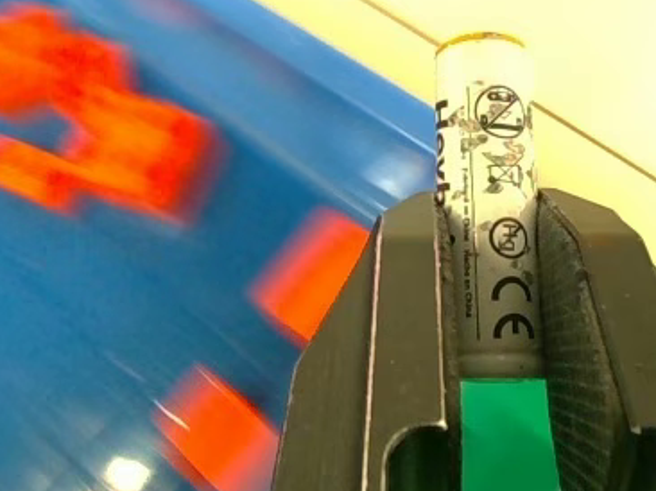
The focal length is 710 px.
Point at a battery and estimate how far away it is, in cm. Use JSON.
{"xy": [484, 74], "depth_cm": 10.0}
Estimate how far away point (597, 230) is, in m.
0.08
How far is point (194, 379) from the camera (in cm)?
19.1
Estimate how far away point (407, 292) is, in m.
0.07
